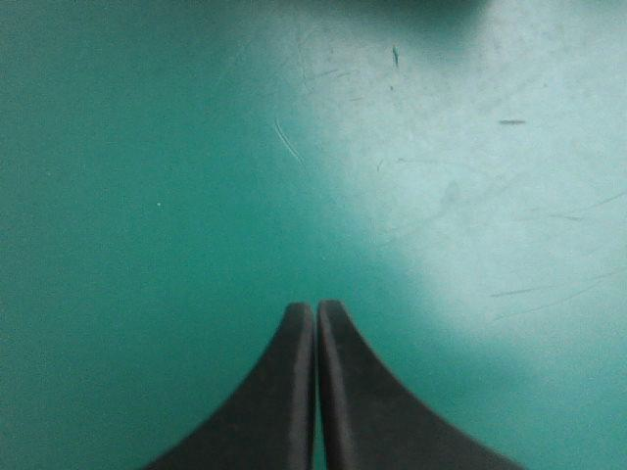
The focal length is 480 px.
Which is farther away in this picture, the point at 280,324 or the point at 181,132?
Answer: the point at 181,132
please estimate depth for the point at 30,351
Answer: 20.2 centimetres
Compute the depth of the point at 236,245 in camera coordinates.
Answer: 19.4 centimetres
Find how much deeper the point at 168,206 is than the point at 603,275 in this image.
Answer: 2.7 centimetres
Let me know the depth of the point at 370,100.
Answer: 19.2 centimetres
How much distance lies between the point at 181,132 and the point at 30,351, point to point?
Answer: 11.0 centimetres
